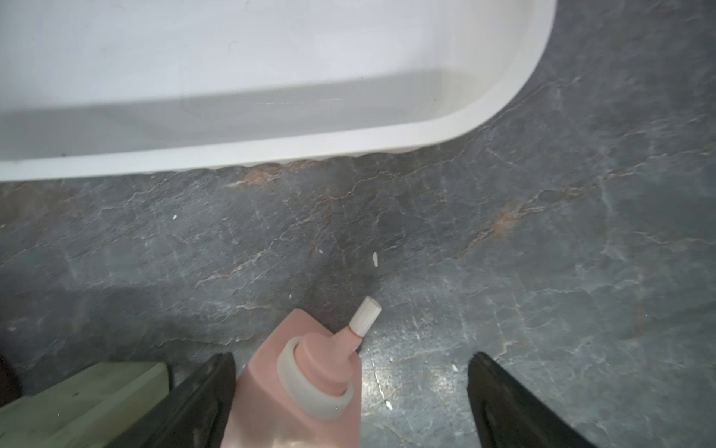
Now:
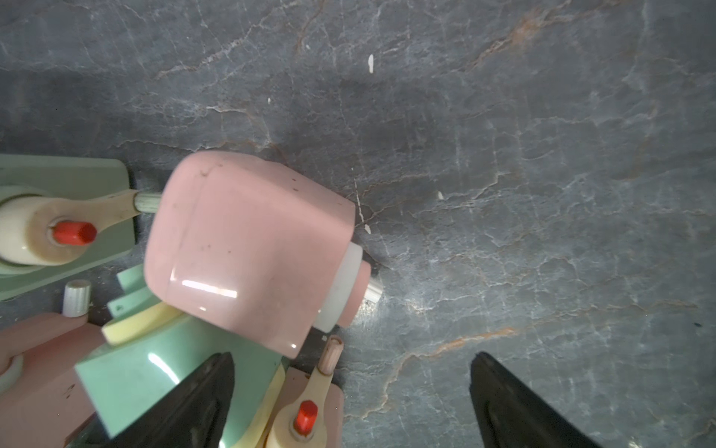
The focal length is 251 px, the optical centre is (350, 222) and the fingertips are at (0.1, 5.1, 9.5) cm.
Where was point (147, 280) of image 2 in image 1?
out of view
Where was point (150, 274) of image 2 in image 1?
out of view
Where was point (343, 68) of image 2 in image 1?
[352, 265]
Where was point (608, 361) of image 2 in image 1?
out of view
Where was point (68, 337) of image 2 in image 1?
out of view
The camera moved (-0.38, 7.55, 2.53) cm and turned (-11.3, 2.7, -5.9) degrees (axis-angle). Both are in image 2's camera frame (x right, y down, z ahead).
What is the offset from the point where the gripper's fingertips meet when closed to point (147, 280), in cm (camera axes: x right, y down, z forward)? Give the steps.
In image 1: out of view, so can't triangulate
Estimated depth ≈ 8.6 cm
Right of the camera = (x − centre x) × depth / focal length = (147 − 350) × 8.6 / 251 = -7.0 cm
Down from the camera = (y − centre y) × depth / focal length = (280 − 222) × 8.6 / 251 = 2.0 cm
From the fingertips = (right, down, depth) − fingertips = (-7.0, 2.0, 8.6) − (0.1, 5.1, 9.5) = (-7.1, -3.1, -0.9) cm
Would the fingertips close on that exact spot? no
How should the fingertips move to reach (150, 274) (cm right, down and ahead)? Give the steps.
In image 1: out of view, so can't triangulate
Estimated depth ≈ 8.5 cm
Right of the camera ≈ -6.8 cm
Down from the camera ≈ 1.6 cm
From the fingertips = (right, down, depth) − fingertips = (-6.8, 1.6, 8.5) − (0.1, 5.1, 9.5) = (-6.9, -3.5, -1.0) cm
Would the fingertips close on that exact spot? no
